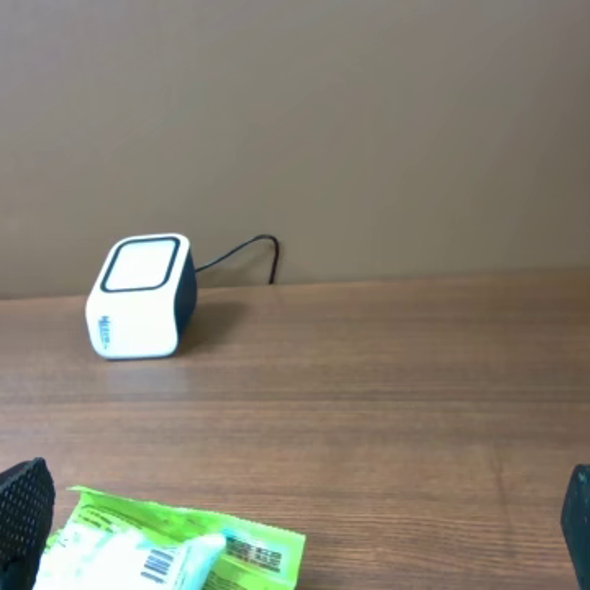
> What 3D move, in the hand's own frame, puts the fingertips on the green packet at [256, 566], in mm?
27 to the left, 163 down and 113 forward
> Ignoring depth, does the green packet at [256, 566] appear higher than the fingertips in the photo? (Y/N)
N
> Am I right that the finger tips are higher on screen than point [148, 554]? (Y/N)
Y
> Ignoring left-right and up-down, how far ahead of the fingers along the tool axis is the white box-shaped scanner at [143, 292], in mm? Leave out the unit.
386
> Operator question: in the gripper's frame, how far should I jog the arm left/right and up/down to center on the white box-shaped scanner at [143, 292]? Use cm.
15.9 to the left and 13.7 down
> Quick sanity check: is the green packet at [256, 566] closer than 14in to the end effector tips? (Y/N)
Y
